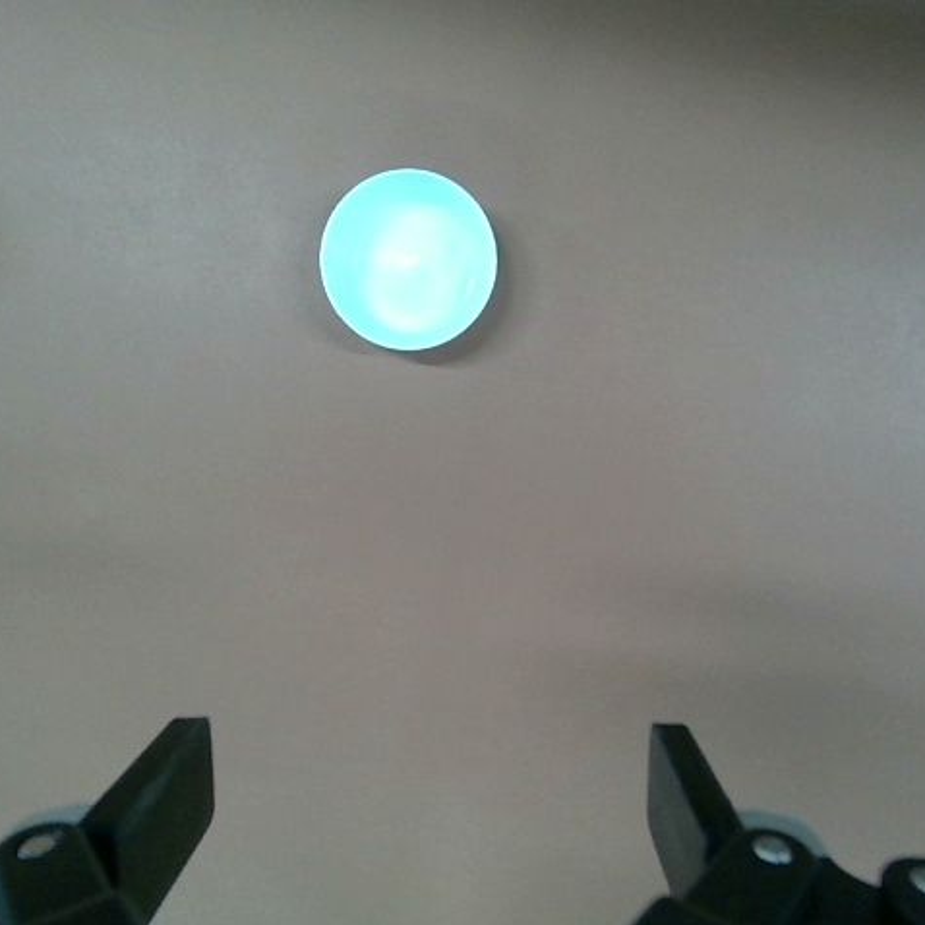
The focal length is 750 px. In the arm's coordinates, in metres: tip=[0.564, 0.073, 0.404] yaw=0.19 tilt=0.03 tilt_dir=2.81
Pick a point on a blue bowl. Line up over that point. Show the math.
Blue bowl: at (411, 256)
Spot straight below the gripper: (481, 493)
Gap right in the image ~ -0.047 m
Gap up in the image ~ 0.172 m
Image right, in the arm's axes = (cos(yaw), sin(yaw)) = (cos(0.19), sin(0.19)) = (0.982, 0.189)
Image up, in the arm's axes = (-sin(yaw), cos(yaw)) = (-0.189, 0.982)
Move = gap right * image right + gap up * image up = -0.047 * (0.982, 0.189) + 0.172 * (-0.189, 0.982) = (-0.079, 0.160) m
Target = tip + move = (0.564, 0.073) + (-0.079, 0.160) = (0.485, 0.233) m
Distance to move = sqrt((-0.079)**2 + 0.160**2) = 0.178 m
Lined up before the move (within 0.02 m)? 0.178 >= 0.02, so no
